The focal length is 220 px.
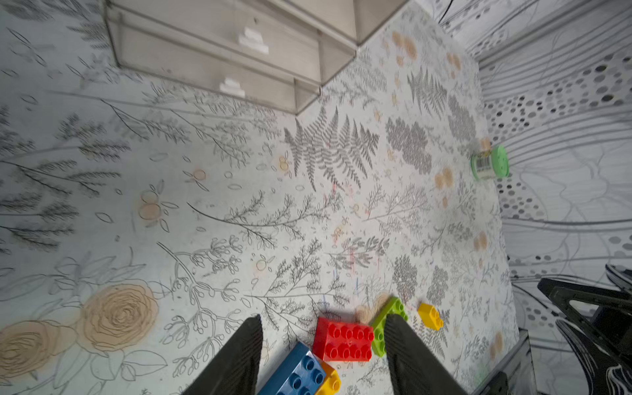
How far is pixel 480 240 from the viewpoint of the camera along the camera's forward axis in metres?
0.50

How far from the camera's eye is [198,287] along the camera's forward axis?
0.17 m

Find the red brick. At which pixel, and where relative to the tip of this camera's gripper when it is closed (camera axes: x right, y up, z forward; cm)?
[341,338], offset (2.2, -8.0, 12.7)

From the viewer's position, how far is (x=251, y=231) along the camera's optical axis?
0.664 feet

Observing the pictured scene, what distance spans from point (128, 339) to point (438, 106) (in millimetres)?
553

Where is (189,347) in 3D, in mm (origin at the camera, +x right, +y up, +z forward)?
(-96, -103, 164)

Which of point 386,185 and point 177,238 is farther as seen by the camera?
point 386,185

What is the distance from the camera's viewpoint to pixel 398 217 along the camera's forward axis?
0.33 metres

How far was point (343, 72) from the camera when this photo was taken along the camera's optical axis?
304 millimetres

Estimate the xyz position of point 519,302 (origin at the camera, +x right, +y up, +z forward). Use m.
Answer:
(0.554, -0.271, 0.617)

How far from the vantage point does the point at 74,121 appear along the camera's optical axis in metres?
0.14

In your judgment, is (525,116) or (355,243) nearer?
(355,243)

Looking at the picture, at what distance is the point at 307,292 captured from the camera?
22.8 cm

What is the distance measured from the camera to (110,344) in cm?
14.1

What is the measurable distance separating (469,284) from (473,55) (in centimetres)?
62.8

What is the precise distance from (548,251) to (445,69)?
511mm

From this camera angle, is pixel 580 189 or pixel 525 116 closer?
pixel 580 189

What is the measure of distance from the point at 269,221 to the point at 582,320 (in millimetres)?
351
